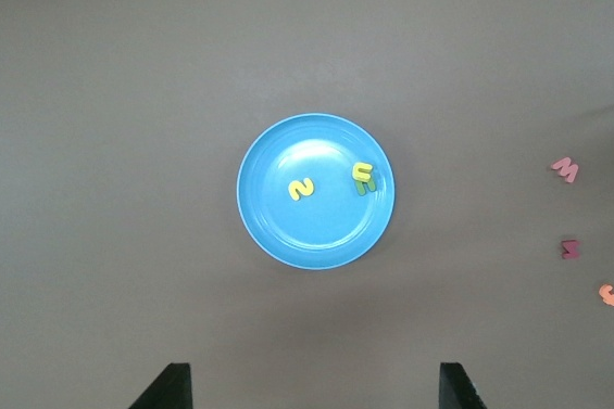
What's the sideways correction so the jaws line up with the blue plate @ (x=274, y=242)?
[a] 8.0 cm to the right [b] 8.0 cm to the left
[b] 8.0 cm to the left
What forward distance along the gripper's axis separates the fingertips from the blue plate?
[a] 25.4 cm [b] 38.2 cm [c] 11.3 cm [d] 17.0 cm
[b] 38.2 cm
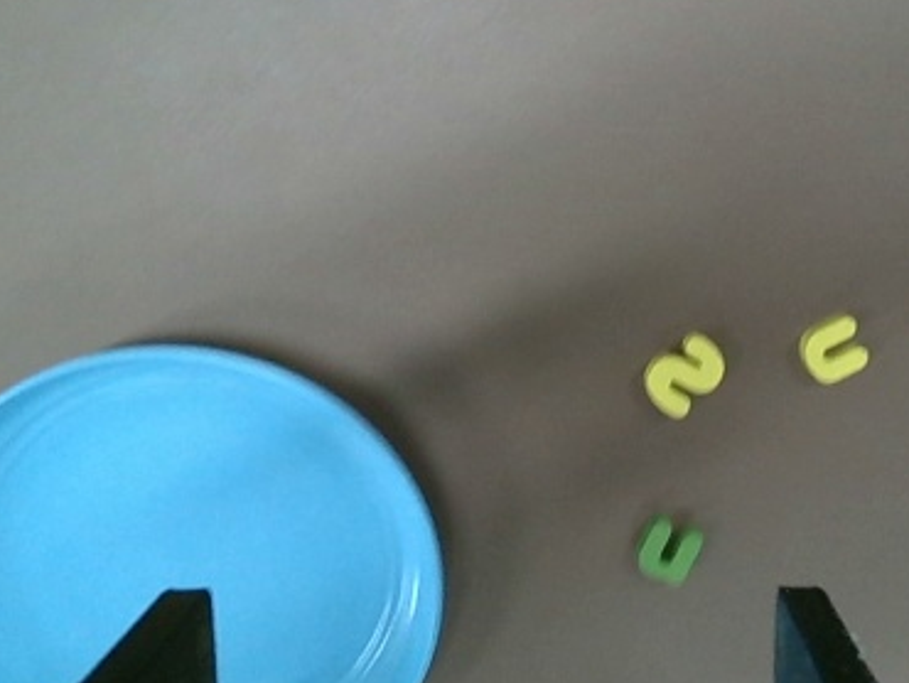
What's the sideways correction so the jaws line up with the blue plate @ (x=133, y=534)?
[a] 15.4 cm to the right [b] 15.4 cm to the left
[b] 15.4 cm to the left
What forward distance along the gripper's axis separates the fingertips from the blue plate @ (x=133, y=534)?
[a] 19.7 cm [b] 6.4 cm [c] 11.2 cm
[a] 19.7 cm
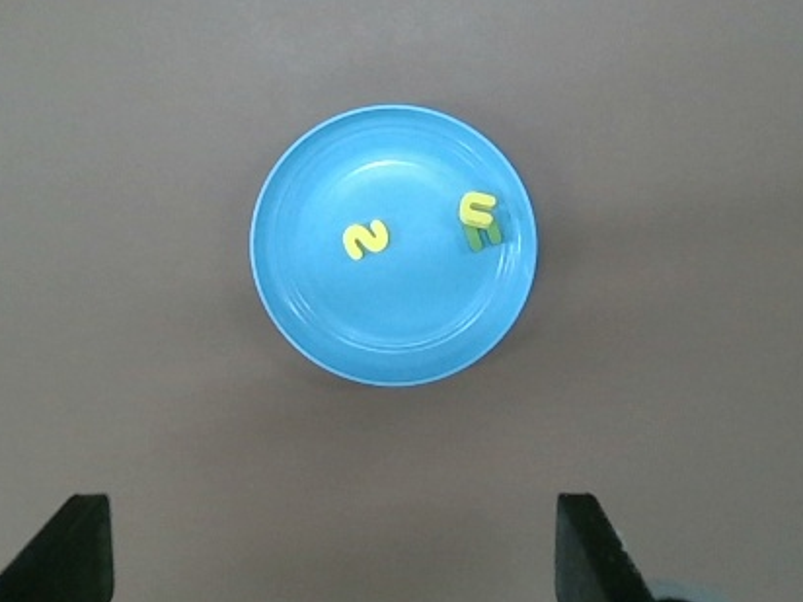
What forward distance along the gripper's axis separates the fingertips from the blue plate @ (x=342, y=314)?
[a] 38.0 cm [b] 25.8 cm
[a] 38.0 cm
